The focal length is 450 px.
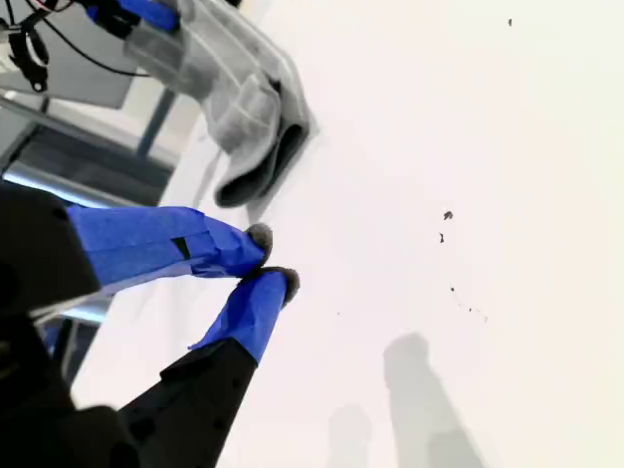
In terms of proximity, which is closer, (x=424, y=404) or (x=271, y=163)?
(x=424, y=404)

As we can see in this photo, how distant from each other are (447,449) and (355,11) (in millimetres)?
275

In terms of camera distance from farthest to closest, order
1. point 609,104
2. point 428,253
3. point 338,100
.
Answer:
point 338,100
point 428,253
point 609,104

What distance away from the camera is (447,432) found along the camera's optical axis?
0.141 m

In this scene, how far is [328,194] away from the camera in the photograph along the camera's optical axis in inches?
10.07

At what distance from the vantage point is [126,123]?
171.1 centimetres

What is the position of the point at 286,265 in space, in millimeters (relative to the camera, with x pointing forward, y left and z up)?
(271, 16, -19)

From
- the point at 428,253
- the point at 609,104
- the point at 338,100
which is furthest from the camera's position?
the point at 338,100

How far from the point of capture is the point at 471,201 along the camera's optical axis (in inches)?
6.45

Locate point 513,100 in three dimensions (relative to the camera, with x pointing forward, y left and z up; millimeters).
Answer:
(161, -72, 48)

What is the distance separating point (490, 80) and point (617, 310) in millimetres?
101

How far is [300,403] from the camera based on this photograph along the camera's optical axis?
0.690 feet

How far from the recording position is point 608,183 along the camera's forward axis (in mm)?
122

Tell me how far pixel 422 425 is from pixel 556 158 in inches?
3.75

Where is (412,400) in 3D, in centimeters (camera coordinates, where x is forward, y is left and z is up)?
(15.6, -3.5, -5.8)

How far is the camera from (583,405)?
4.38 inches

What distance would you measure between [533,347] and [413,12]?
18.8 centimetres

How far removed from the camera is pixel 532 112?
151mm

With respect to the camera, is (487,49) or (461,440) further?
(487,49)

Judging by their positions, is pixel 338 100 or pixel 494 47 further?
pixel 338 100

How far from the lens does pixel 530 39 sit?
162 millimetres

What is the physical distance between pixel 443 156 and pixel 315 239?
9.1cm

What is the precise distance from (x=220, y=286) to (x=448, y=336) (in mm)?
234
